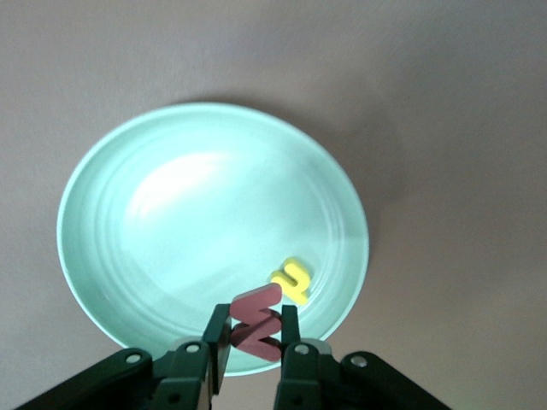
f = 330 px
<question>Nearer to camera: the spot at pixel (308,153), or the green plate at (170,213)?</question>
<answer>the spot at pixel (308,153)</answer>
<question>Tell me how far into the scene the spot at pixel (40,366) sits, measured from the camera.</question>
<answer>11.0 in</answer>
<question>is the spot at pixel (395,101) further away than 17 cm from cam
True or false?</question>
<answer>true</answer>
